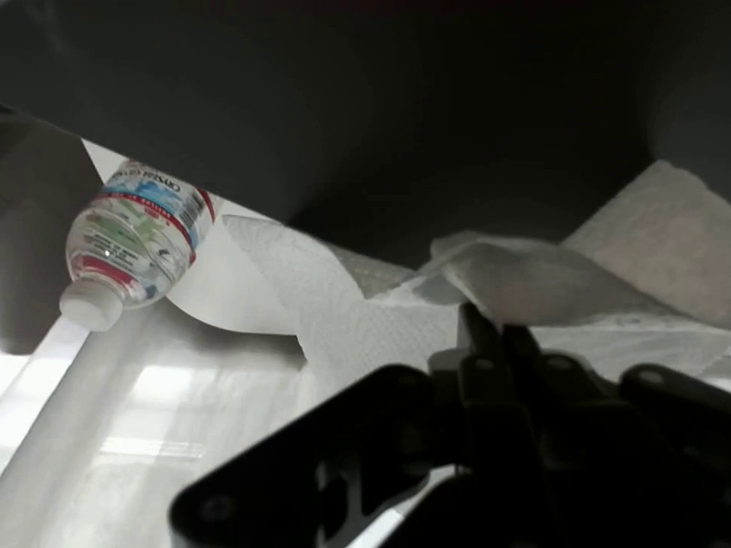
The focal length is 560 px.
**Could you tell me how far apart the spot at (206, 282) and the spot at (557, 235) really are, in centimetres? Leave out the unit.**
40.9

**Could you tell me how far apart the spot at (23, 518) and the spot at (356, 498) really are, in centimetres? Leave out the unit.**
47.6

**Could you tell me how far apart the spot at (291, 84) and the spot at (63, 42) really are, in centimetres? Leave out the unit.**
7.0

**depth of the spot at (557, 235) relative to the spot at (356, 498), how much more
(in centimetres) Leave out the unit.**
9.5

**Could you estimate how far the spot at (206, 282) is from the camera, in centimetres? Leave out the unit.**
54.3

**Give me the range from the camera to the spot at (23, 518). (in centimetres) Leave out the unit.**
46.3

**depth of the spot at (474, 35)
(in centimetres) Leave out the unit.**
15.5

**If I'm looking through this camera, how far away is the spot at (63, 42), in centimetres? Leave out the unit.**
17.6

